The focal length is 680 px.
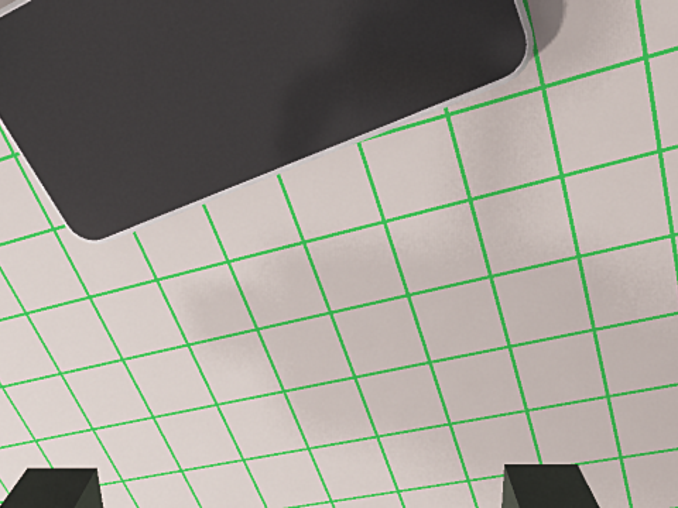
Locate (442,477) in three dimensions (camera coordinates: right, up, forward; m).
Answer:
(0.038, -0.083, 0.254)

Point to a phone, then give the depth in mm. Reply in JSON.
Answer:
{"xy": [219, 89], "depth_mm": 193}

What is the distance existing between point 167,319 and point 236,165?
6.8cm

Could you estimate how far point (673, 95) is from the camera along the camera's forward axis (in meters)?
0.19

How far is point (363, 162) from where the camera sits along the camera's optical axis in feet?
0.67

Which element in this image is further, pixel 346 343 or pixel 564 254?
pixel 346 343

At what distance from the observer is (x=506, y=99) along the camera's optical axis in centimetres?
19.2

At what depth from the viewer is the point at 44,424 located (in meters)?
0.27

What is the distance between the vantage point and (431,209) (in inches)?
8.23

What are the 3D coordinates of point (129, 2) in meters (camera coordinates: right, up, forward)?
(-0.057, 0.068, 0.185)

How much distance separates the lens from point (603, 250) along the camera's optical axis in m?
0.21

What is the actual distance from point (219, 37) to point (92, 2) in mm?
36

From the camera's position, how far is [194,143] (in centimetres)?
20.0

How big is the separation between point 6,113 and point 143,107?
4.3 centimetres

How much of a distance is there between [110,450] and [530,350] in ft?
0.54

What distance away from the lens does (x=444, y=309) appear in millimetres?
224
